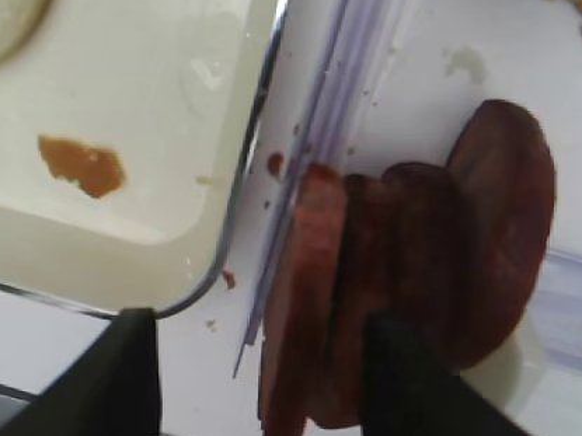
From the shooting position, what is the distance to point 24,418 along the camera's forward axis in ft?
0.276

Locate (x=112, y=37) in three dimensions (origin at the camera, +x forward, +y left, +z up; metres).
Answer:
(0.175, 0.047, 0.047)

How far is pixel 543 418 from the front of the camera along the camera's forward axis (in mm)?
218

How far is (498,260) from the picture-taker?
137 mm

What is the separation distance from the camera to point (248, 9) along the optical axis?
169 mm

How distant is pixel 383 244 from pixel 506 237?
24 millimetres

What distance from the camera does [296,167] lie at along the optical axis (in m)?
0.189

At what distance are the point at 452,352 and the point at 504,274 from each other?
0.067ft

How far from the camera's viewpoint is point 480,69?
17.3 cm

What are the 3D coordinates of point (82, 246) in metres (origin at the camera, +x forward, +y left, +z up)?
(0.198, 0.061, -0.008)

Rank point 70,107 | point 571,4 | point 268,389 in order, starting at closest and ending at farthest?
point 268,389, point 571,4, point 70,107

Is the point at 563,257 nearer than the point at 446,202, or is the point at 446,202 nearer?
the point at 446,202

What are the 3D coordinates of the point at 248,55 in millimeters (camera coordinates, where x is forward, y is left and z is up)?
(174, 11, 42)

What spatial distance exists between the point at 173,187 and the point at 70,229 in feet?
0.115

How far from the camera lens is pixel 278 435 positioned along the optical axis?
0.137m

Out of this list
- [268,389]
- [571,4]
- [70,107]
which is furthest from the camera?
[70,107]

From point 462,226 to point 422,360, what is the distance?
0.161 feet

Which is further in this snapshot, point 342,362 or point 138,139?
point 138,139

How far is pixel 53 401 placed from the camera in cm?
8.8

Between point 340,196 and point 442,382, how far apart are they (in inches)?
2.14

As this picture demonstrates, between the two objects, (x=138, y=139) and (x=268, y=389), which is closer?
(x=268, y=389)

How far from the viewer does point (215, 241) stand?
0.183m

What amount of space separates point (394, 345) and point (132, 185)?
112 mm
